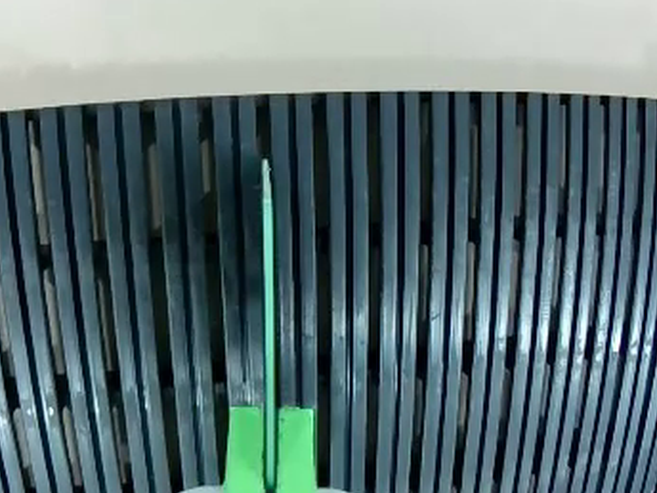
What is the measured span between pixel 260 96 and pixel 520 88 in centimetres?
9.4

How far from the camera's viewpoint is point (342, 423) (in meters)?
0.212

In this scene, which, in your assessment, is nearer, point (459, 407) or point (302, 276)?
point (302, 276)

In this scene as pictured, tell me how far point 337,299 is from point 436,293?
0.103 ft

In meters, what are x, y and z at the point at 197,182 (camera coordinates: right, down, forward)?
(-0.036, -0.018, 0.185)

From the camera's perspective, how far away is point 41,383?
7.37 inches

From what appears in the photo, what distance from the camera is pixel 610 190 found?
8.44 inches

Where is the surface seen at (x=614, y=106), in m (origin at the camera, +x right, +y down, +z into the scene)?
(0.094, -0.046, 0.209)

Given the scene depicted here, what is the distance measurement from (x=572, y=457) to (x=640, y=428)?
3.2 centimetres

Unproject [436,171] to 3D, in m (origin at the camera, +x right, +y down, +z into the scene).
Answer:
(0.032, -0.022, 0.200)

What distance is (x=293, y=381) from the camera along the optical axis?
0.205m

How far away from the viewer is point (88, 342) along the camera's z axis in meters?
0.188

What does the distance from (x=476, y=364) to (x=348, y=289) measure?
0.051m

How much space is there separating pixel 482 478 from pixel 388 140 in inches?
4.88

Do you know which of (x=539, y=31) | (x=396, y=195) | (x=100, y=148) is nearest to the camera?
(x=100, y=148)

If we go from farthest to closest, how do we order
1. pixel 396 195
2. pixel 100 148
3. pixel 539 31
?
pixel 539 31
pixel 396 195
pixel 100 148

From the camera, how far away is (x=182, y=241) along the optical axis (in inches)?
7.49

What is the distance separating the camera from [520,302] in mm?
216

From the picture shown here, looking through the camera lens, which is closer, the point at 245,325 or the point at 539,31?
the point at 245,325

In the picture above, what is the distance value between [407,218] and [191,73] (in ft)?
0.257

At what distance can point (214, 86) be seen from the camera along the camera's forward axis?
8.01 inches

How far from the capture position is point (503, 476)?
0.230 metres
